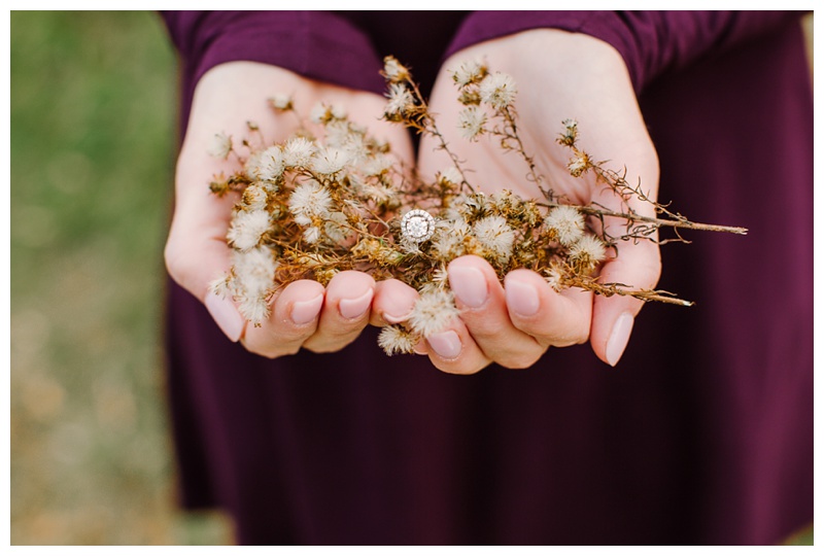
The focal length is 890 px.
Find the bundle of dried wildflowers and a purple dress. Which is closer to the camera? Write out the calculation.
Bundle of dried wildflowers: pixel (390, 221), depth ≈ 31.2 cm
Purple dress: pixel (565, 408), depth ≈ 41.7 cm
Compare the depths: 31.2 < 41.7
Closer: bundle of dried wildflowers
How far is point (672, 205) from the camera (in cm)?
38.1
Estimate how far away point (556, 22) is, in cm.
34.6
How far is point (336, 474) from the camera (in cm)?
43.5
